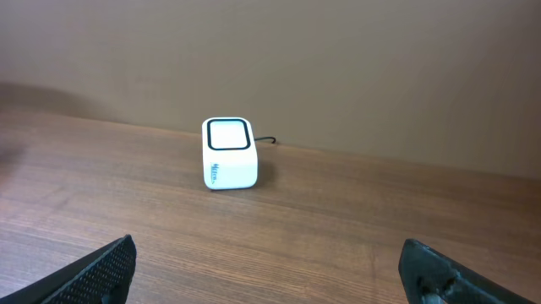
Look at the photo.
the surface at column 51, row 262–the surface at column 24, row 100 distance (centimetres): 67.2
range the surface at column 139, row 237 to the surface at column 460, row 193 (centimetres): 53.2
distance between the surface at column 440, row 153 and the surface at column 94, row 285 (centimetres): 65.5
depth of the surface at column 51, row 262 (centimetres): 30.8
distance camera to the surface at column 24, row 100 (centimetres): 75.3
